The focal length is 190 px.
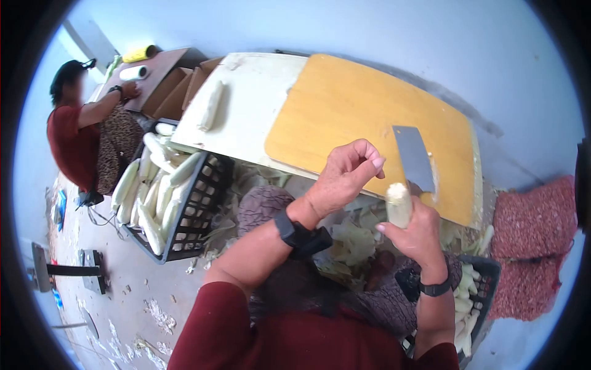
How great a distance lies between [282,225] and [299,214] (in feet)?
0.088

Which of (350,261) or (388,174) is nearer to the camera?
(388,174)

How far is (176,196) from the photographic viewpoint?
0.477 m

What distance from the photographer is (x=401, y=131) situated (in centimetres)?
43.0

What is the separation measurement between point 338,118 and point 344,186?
26.7 cm

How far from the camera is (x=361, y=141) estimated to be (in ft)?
0.768

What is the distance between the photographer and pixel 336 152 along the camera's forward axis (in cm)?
23.2

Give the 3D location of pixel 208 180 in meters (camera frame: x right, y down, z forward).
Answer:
(-0.311, -0.018, 0.570)

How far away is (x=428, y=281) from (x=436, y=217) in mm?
104

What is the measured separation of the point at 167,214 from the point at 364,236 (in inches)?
26.17

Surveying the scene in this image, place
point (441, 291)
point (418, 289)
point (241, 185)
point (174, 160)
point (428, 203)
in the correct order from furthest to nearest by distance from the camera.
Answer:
point (241, 185) > point (174, 160) > point (428, 203) > point (418, 289) > point (441, 291)

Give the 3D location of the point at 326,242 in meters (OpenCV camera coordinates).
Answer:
(0.039, 0.091, 0.291)

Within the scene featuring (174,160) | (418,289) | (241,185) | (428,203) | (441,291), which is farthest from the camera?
(241,185)

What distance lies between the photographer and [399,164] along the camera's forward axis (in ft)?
1.329

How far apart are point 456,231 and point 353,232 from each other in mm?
483

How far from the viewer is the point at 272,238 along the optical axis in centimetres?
25.1

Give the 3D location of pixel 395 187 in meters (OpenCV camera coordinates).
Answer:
(0.125, 0.002, 0.232)

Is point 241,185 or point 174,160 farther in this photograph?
point 241,185

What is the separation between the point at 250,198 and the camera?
31.1 centimetres

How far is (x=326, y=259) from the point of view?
0.610 m

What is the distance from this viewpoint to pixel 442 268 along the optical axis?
21.6 cm

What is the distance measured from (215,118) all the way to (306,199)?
1.226 ft
